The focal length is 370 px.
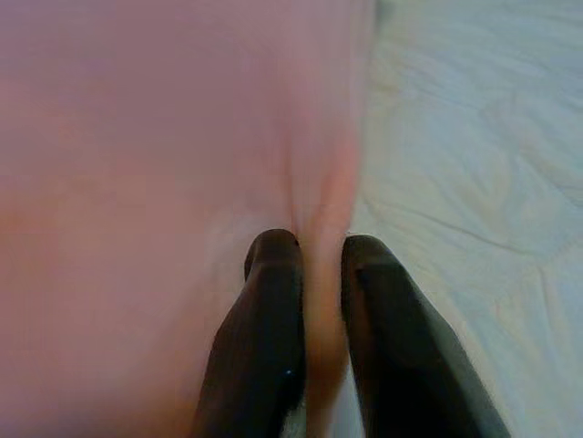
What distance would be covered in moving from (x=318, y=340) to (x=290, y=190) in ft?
0.15

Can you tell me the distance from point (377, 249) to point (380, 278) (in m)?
0.01

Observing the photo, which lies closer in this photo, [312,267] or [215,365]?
[215,365]

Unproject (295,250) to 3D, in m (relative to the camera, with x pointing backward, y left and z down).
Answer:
(-0.079, -0.001, 0.007)

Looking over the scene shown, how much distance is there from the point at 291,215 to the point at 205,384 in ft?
0.18

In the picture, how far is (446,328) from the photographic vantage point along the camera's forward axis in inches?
2.60

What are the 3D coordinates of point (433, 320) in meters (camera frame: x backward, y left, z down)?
(-0.065, -0.025, 0.018)

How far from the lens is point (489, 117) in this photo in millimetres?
245

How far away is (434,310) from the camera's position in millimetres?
68

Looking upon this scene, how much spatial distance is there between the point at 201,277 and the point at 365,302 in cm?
5.4

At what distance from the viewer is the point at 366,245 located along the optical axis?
0.08m

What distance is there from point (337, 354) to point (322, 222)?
3.2 cm

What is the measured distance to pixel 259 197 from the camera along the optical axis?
4.48 inches

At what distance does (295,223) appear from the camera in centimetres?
10.2

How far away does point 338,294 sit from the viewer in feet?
0.27

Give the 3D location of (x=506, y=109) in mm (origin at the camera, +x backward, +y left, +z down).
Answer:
(-251, -147, -73)

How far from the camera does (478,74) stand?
0.27 metres

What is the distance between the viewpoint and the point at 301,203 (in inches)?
4.11

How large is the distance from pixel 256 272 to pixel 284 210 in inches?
1.53
